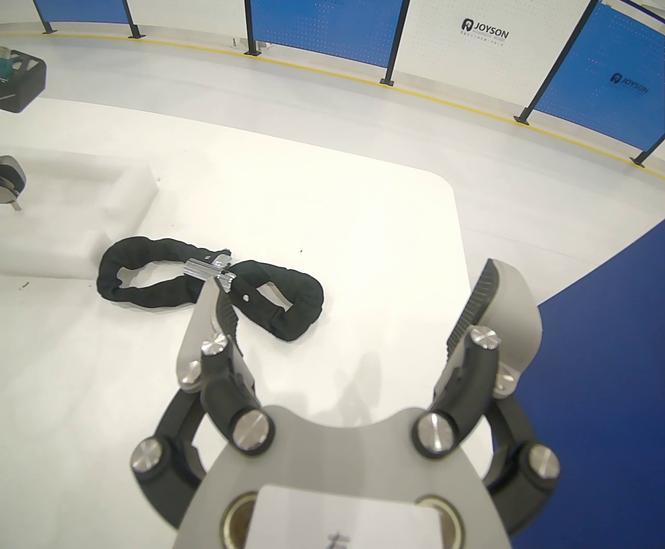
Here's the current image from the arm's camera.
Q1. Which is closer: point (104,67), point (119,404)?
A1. point (119,404)

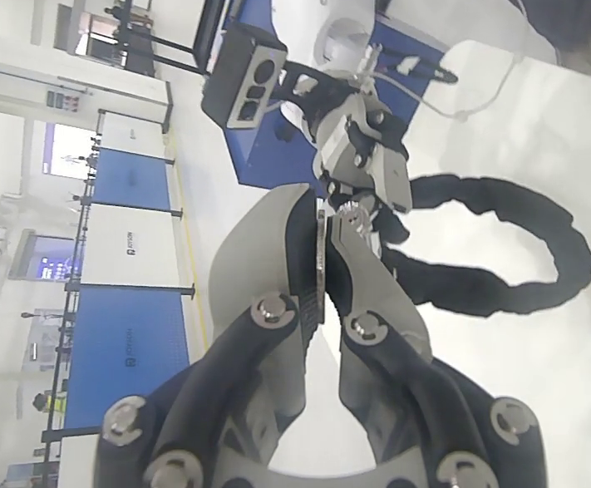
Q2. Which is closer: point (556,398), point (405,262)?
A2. point (405,262)

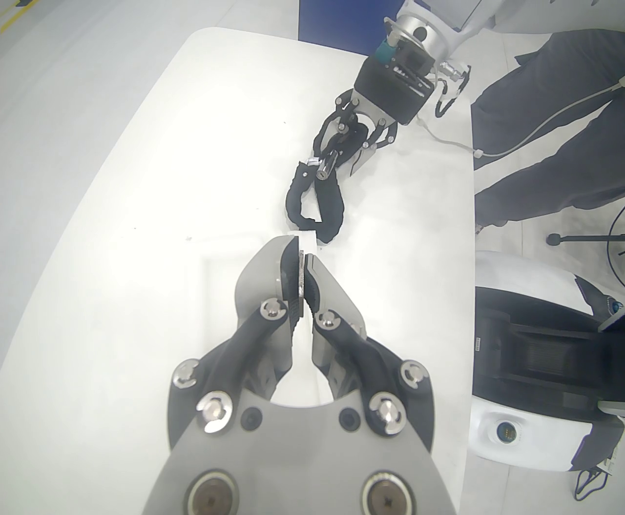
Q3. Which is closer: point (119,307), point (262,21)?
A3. point (119,307)

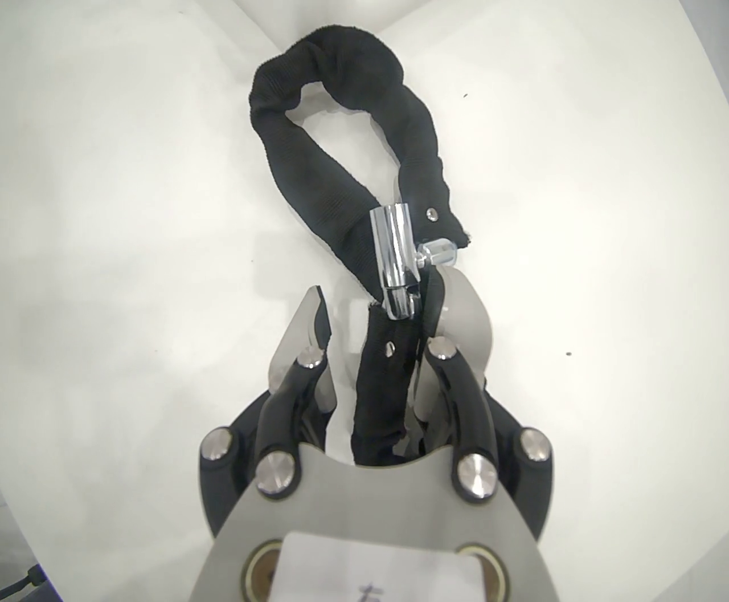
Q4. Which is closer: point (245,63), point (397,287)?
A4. point (397,287)

